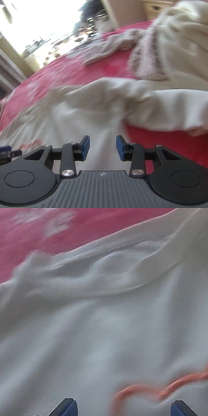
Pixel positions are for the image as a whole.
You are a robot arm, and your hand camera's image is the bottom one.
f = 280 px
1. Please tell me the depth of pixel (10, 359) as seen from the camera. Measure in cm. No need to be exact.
It's roughly 22 centimetres from the lens.
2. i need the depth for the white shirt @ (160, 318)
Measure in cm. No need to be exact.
Close to 22 centimetres.
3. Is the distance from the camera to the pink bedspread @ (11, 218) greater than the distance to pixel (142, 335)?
Yes
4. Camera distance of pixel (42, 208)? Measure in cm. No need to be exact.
Roughly 36 centimetres.
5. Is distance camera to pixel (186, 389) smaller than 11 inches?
Yes
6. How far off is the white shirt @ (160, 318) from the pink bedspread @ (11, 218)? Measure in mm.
Somewhere around 265 millimetres.
